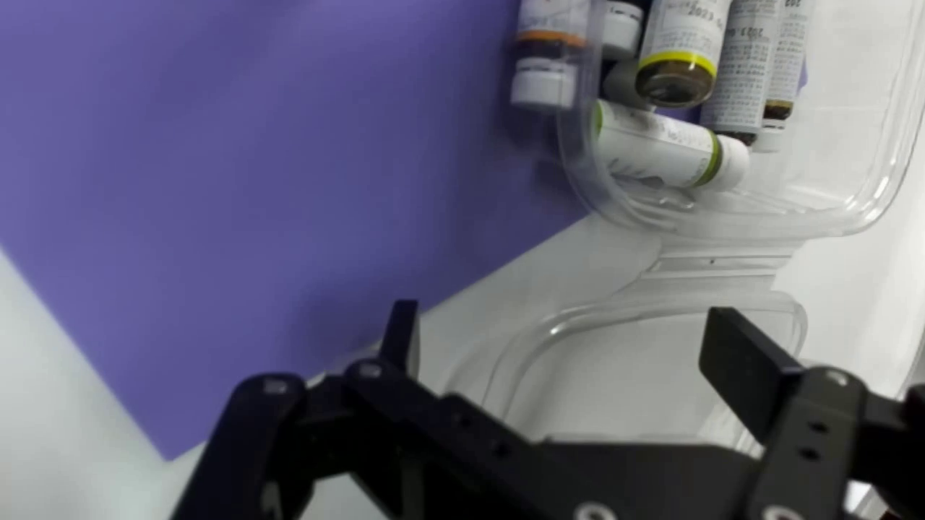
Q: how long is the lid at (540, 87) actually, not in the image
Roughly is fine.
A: ~20 millimeters
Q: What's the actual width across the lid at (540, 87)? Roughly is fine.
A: ~12 millimeters
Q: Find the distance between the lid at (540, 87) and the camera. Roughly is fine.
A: ~165 millimeters
